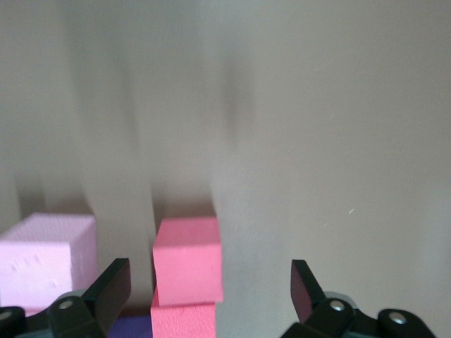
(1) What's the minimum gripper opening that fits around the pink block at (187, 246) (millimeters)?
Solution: 55
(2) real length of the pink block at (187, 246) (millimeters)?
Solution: 84
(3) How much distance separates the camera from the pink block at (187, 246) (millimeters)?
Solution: 226
